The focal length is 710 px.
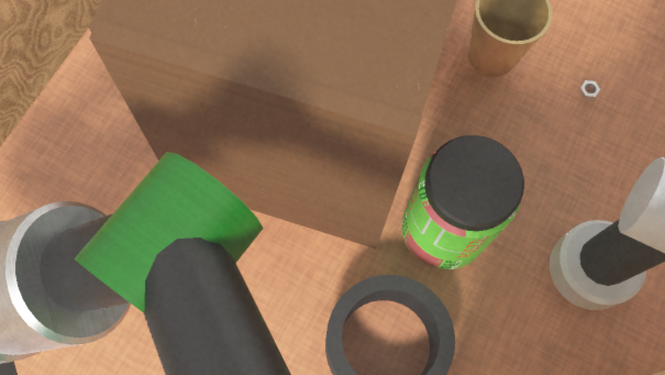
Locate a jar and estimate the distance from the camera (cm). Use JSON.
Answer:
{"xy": [462, 201], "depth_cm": 49.7}

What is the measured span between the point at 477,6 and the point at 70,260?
0.430 metres

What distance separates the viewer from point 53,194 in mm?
627

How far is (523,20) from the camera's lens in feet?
2.142

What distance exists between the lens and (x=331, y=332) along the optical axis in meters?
0.546

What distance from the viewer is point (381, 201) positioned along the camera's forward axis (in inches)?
19.65

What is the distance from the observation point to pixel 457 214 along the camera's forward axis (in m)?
0.494

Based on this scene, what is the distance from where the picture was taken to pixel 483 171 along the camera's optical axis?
0.505 metres

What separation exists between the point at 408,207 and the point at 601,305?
0.178 m

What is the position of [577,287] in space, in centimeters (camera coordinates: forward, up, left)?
(57.8, -8.2, -20.1)

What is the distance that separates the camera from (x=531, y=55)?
68.6 cm

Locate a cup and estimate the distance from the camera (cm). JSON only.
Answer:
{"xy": [509, 20], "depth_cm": 66.5}

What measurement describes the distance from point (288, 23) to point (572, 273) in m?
0.327

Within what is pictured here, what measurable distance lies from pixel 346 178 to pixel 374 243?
0.459ft

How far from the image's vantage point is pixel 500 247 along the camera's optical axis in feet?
2.042

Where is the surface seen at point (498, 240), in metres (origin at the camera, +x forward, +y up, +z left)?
(0.625, -0.047, -0.147)
